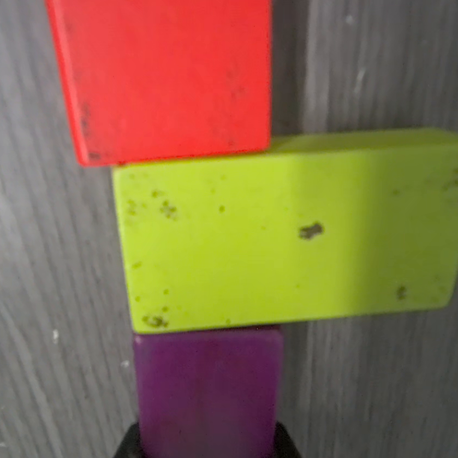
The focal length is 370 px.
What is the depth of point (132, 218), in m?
0.057
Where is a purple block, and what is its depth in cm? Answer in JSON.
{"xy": [206, 375], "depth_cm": 7.2}
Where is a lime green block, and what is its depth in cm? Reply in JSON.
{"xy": [323, 227], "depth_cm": 6.0}
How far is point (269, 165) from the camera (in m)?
0.055
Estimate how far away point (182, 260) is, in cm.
6.0
